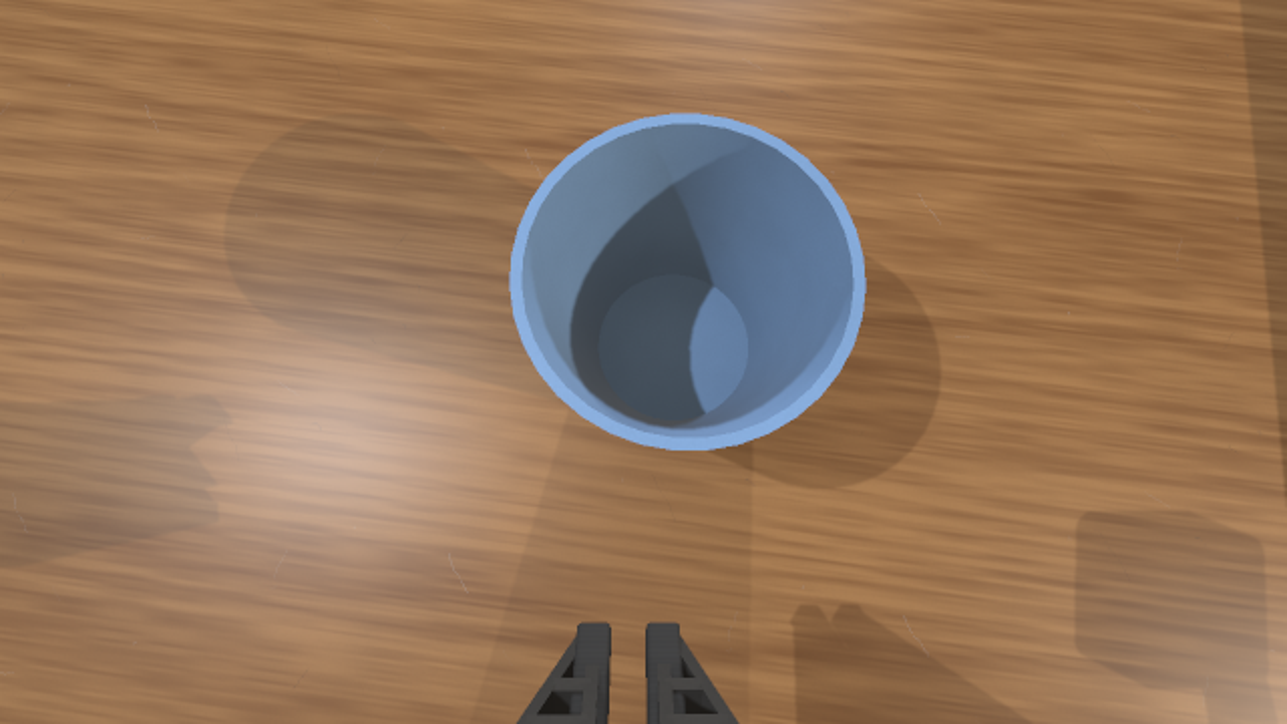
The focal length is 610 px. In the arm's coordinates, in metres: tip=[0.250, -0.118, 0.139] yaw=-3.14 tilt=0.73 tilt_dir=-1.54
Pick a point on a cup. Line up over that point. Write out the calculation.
Cup: at (686, 282)
Where the gripper would land, going straight down: (636, 570)
Offset right in the image ≈ 0.019 m
Offset up in the image ≈ 0.105 m
Image right, in the arm's axes = (cos(yaw), sin(yaw)) = (cos(-3.14), sin(-3.14)) = (-1.000, -0.002)
Image up, in the arm's axes = (-sin(yaw), cos(yaw)) = (0.002, -1.000)
Move = offset right · image right + offset up · image up = 0.019 · (-1.000, -0.002) + 0.105 · (0.002, -1.000) = (-0.019, -0.105) m
Goal = tip + move = (0.250, -0.118) + (-0.019, -0.105) = (0.231, -0.223) m
Length of the move = √((-0.019)² + (-0.105)²) = 0.107 m
Lined up before moving (within 0.02 m)? 0.107 ≥ 0.02, so no
